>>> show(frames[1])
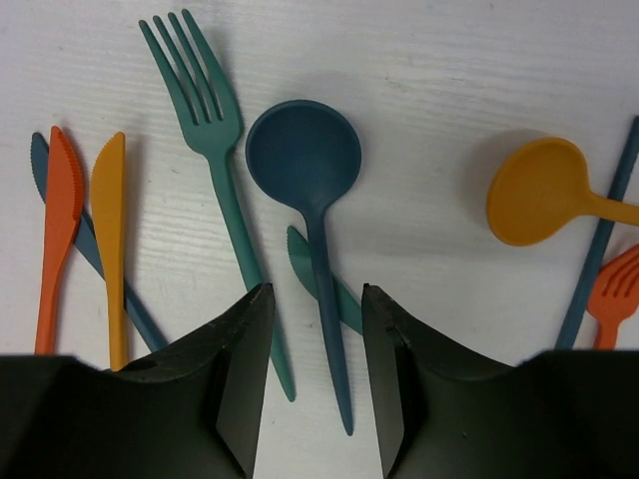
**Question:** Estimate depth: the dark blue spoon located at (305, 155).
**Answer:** around 138 mm

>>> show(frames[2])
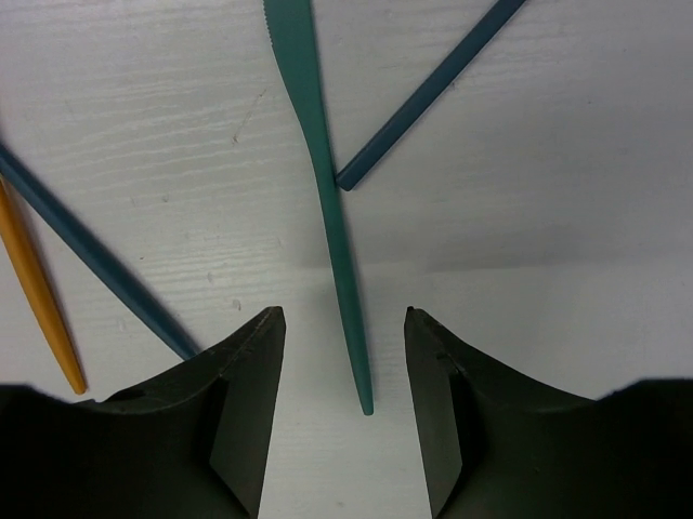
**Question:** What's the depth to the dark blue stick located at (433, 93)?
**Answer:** around 138 mm

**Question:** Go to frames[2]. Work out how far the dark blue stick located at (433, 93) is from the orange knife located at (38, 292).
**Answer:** around 170 mm

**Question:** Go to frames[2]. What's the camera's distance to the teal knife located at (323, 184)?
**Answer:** around 152 mm

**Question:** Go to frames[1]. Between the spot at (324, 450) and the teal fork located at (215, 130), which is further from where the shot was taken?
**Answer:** the spot at (324, 450)

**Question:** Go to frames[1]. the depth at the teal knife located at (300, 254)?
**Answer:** around 168 mm

